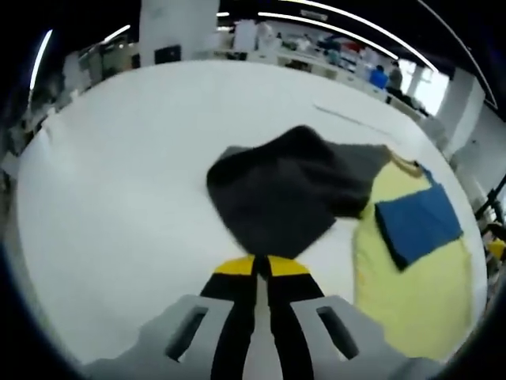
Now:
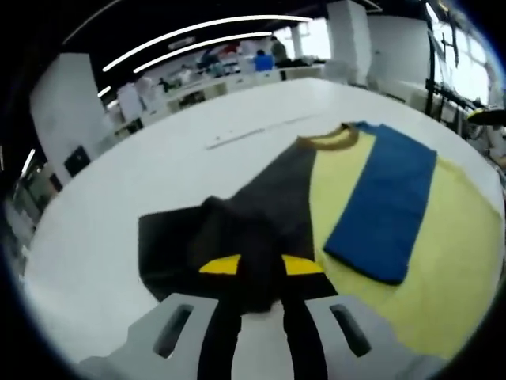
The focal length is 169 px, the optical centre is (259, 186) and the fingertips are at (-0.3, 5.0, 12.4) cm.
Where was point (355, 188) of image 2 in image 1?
[404, 196]
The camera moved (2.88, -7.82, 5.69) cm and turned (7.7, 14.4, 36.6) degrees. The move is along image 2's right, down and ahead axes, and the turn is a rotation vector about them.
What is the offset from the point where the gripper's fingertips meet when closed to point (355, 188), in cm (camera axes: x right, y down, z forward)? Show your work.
Same point in image 1: (404, 196)
Lens distortion: too large to triangulate
Estimated depth ≈ 18.0 cm
Right of the camera ≈ 11.6 cm
Down from the camera ≈ 0.2 cm
Offset = (right, down, depth) − fingertips = (11.6, 0.2, 18.0) − (-0.3, 5.0, 12.4) = (11.9, -4.8, 5.6) cm
Between the fingers? no
